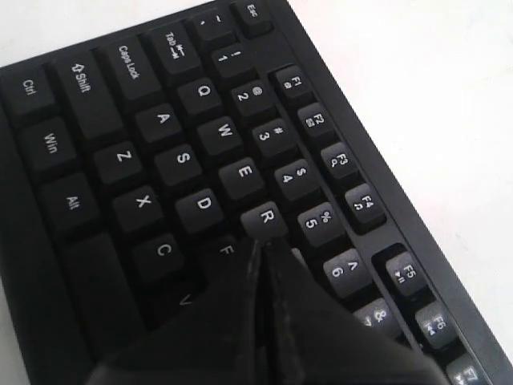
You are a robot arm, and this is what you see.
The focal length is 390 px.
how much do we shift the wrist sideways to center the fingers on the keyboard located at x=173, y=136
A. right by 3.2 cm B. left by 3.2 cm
B.
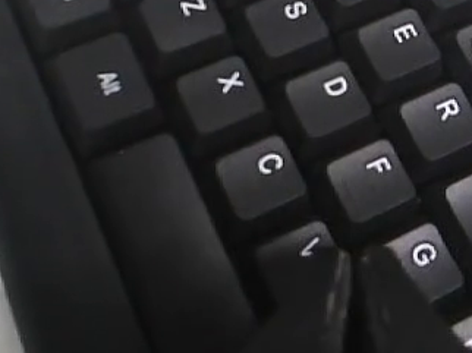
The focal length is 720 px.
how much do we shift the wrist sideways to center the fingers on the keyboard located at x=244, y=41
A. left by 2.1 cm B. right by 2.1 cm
A.
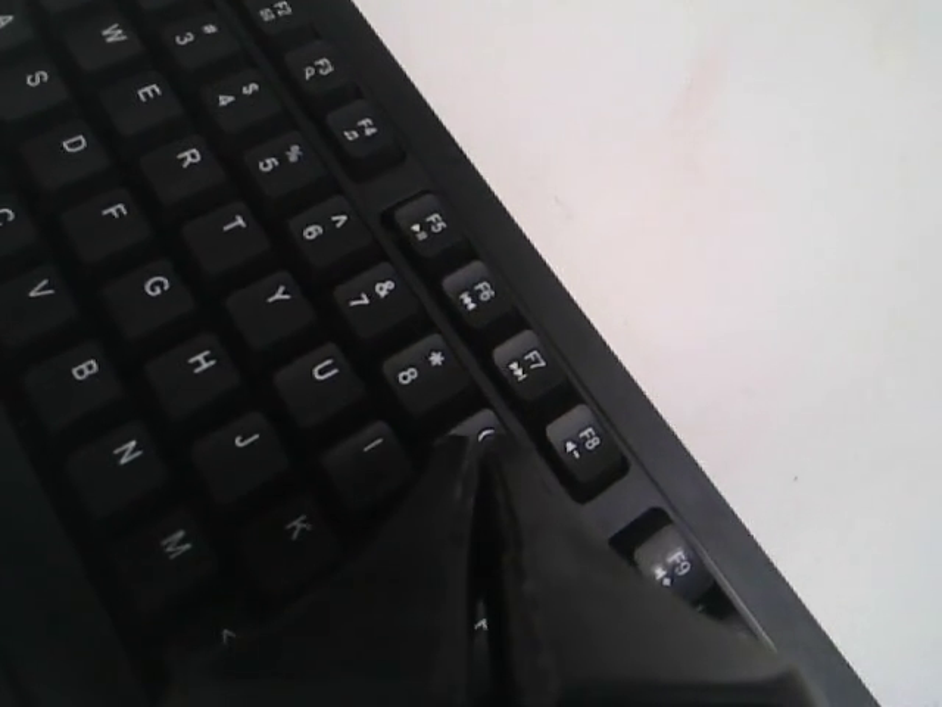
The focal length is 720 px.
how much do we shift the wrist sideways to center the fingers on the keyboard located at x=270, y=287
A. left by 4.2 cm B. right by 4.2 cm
A.
